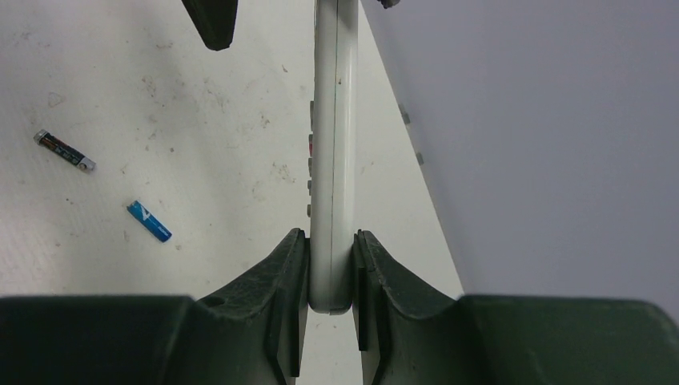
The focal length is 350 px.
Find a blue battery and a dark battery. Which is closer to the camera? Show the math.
Blue battery: pixel (138, 210), depth ≈ 29.3 cm
Dark battery: pixel (43, 138), depth ≈ 25.8 cm
Comparison: 25.8 < 29.3
Closer: dark battery
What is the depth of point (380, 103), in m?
0.653
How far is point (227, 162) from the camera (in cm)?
37.8
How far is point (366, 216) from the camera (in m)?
0.539
